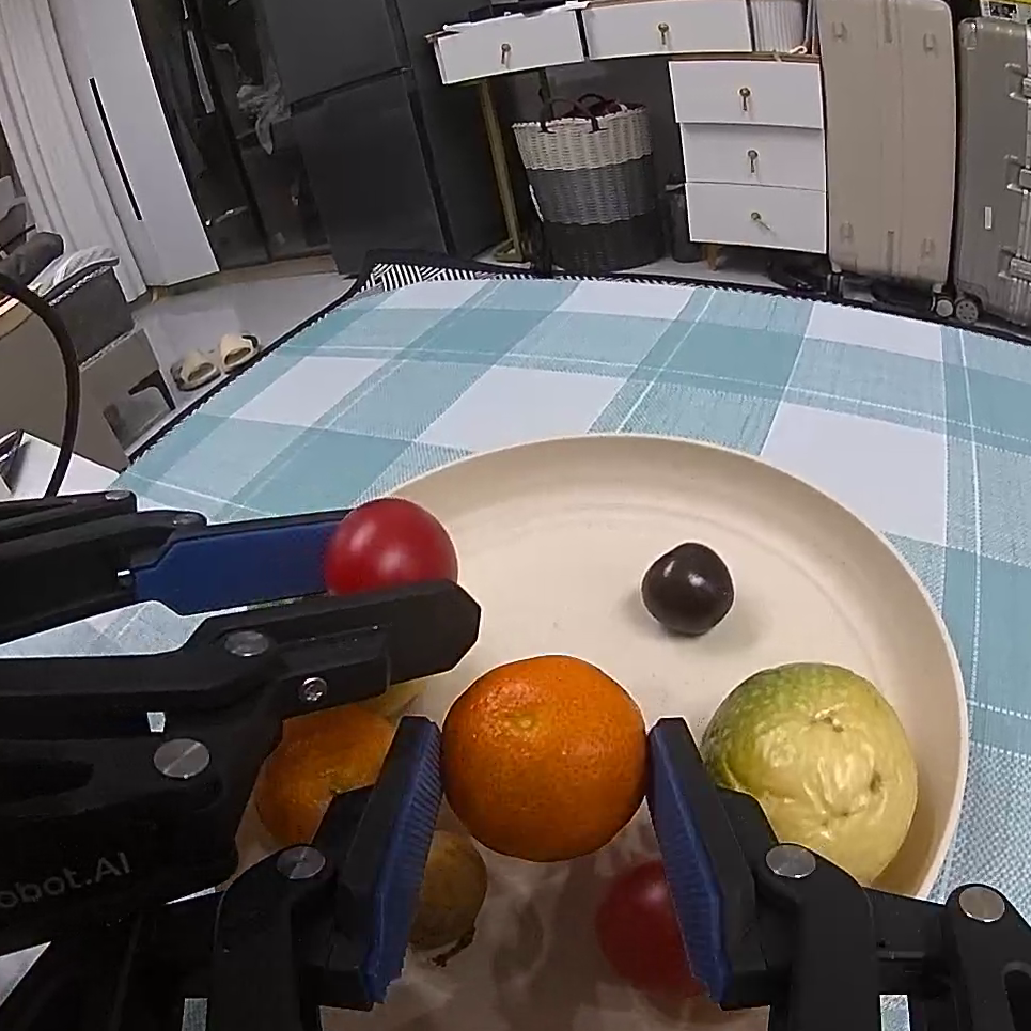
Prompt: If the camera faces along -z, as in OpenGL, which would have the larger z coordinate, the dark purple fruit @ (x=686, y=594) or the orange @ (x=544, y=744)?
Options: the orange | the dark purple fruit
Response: the orange

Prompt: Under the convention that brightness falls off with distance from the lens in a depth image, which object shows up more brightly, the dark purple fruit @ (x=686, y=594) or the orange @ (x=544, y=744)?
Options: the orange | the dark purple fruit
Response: the orange

